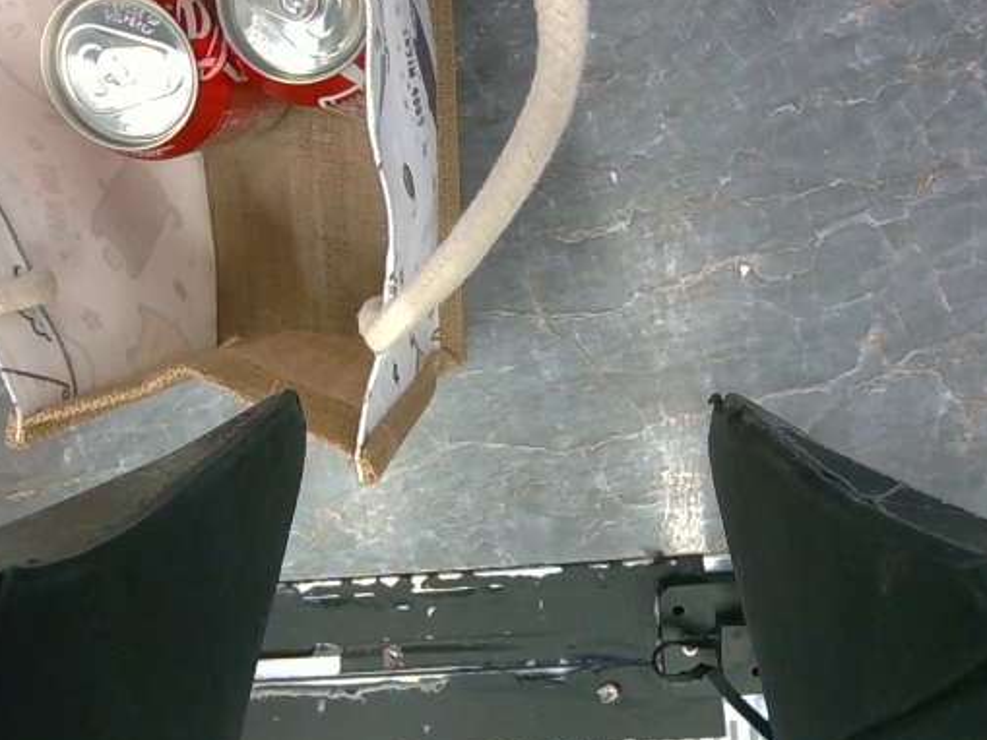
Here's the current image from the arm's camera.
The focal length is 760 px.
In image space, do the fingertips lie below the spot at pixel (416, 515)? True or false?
False.

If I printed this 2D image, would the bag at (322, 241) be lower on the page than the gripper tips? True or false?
False.

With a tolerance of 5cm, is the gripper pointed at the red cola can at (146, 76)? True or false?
false

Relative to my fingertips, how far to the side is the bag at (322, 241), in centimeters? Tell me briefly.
9.4cm to the left.

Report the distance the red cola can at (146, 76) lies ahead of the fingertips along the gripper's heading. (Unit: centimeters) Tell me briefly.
15.2cm from the fingertips.

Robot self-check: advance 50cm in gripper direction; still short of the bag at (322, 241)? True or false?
false

